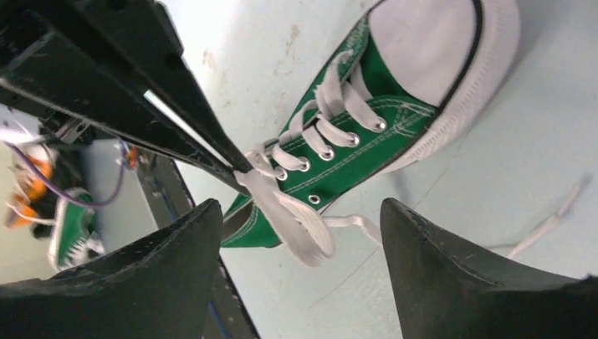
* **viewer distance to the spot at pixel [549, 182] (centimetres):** 17.8
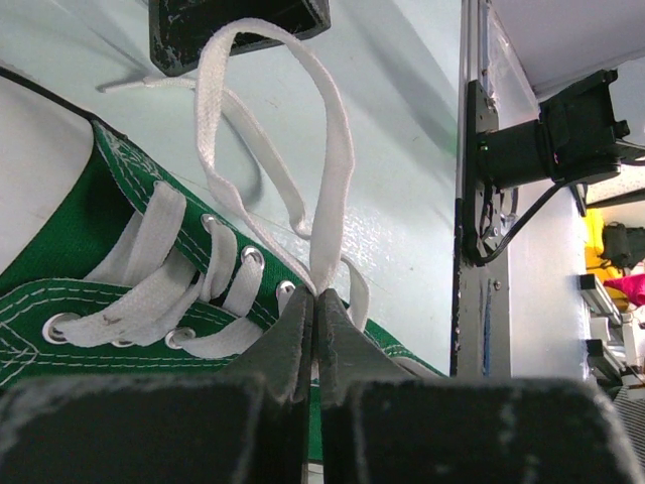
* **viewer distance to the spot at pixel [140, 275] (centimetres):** 12.3
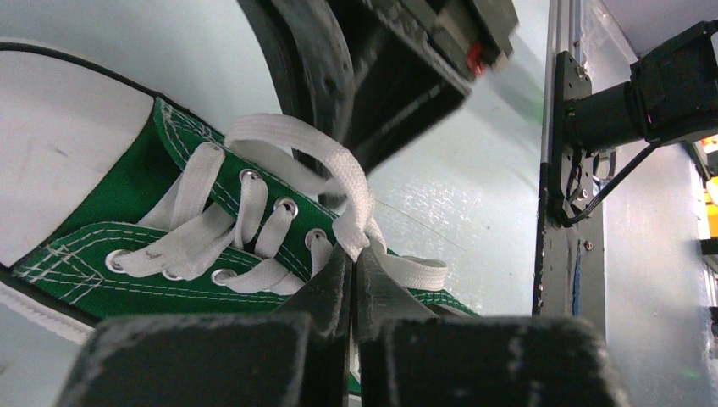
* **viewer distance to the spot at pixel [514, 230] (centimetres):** 32.4
